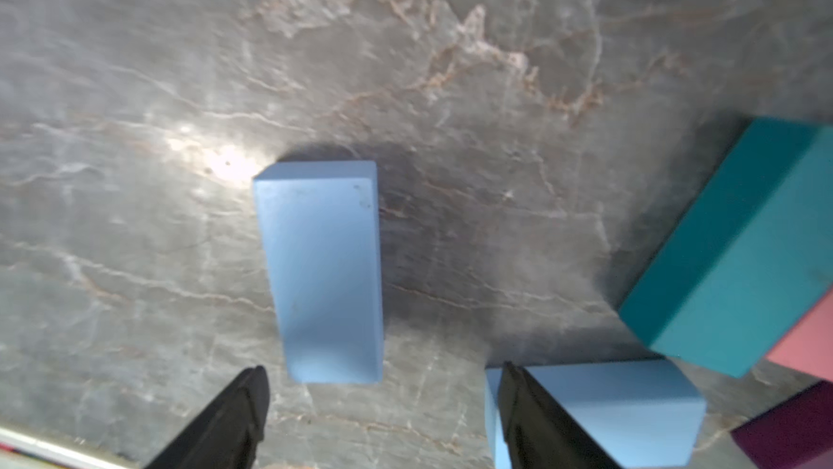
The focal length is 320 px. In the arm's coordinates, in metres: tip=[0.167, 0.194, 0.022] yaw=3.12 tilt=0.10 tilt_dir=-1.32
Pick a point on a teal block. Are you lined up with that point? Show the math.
Teal block: at (730, 251)
Spot straight below the gripper: (382, 348)
Offset right in the image ≈ 0.084 m
Offset up in the image ≈ 0.045 m
Image right, in the arm's axes = (cos(yaw), sin(yaw)) = (cos(3.12), sin(3.12)) = (-1.000, 0.022)
Image up, in the arm's axes = (-sin(yaw), cos(yaw)) = (-0.022, -1.000)
Move = offset right * image right + offset up * image up = 0.084 * (-1.000, 0.022) + 0.045 * (-0.022, -1.000) = (-0.085, -0.043) m
Target = tip + move = (0.167, 0.194) + (-0.085, -0.043) = (0.082, 0.151) m
Length of the move = sqrt((-0.085)^2 + (-0.043)^2) = 0.095 m
Lined up (within 0.02 m)? 0.095 >= 0.02, so no
